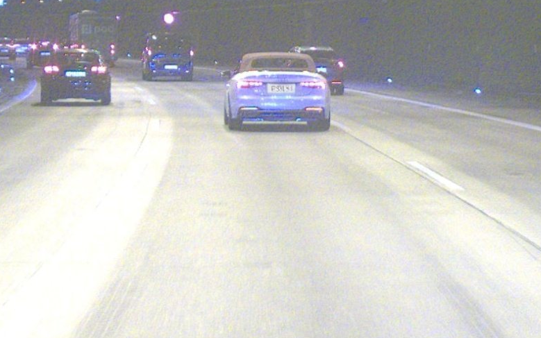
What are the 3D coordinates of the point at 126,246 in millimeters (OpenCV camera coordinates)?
(-1090, 581, 18022)

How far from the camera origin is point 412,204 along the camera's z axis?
893 inches

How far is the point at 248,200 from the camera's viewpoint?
23.4 m

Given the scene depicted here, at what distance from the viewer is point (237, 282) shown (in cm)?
1532

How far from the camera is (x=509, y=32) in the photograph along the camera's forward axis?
75582 millimetres

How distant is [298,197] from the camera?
77.9ft

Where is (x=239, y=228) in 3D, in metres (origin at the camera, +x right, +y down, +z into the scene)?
(-0.26, 0.49, 19.76)

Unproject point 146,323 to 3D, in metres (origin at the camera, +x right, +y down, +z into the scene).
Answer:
(-0.68, 0.84, 13.12)

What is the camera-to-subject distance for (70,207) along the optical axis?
22.2 meters

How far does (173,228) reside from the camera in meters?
19.6

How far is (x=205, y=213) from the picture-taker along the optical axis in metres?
21.5

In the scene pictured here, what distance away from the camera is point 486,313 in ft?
44.8
